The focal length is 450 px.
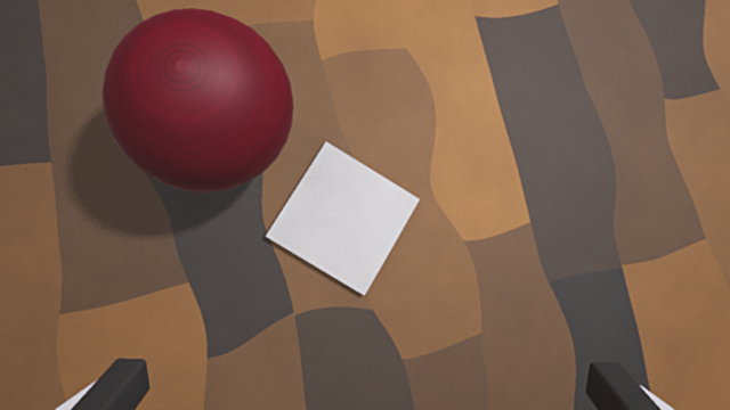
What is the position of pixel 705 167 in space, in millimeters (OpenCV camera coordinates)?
(180, -20, 236)

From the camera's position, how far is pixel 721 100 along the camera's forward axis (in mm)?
243

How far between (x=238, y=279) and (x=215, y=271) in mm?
11

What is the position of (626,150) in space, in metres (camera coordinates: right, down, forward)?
(0.135, -0.028, 0.231)

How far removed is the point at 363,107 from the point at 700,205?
7.19 inches

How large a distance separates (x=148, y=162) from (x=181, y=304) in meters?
0.070

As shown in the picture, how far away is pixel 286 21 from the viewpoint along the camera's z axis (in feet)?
0.702

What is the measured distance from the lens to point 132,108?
0.140 m

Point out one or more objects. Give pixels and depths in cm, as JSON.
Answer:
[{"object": "ball", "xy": [197, 100], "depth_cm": 13.8}, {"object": "tile", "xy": [343, 218], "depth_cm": 20.2}]

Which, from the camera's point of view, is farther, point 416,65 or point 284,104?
point 416,65

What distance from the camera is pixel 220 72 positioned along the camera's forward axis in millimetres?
140

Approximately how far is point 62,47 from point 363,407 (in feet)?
0.677

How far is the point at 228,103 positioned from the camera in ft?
0.465

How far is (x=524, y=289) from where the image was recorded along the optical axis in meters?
0.213

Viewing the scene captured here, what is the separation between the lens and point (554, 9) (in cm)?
23.6

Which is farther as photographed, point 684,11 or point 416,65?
point 684,11

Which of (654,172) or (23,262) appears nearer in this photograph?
(23,262)

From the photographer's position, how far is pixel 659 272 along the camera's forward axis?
22.4 centimetres
